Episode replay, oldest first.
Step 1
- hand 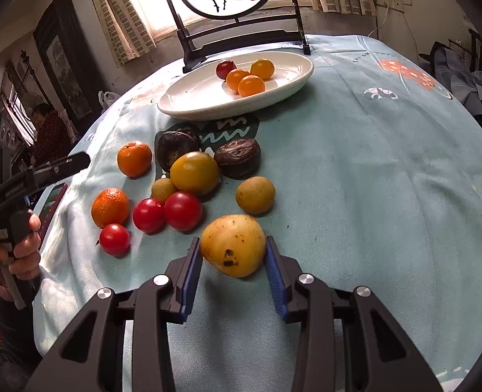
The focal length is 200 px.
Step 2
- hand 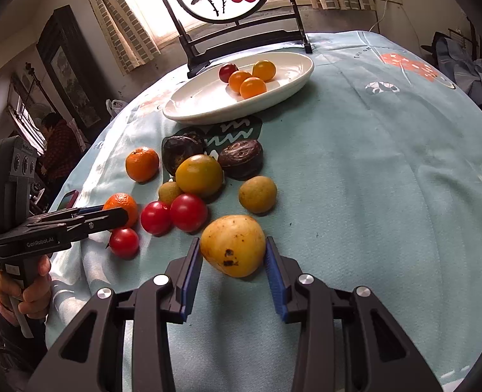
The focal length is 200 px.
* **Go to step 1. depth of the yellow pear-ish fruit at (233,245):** 10.0 cm.
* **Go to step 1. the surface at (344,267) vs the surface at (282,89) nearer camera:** The surface at (344,267).
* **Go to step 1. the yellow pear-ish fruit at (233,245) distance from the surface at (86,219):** 22.2 cm.
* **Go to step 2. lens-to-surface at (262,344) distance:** 8.8 cm.
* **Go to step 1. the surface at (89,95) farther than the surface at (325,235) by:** 96.3 cm.
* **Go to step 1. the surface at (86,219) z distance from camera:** 19.8 cm.
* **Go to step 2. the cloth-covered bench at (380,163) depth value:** 13.3 cm.
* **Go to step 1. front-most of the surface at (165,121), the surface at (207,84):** The surface at (165,121).
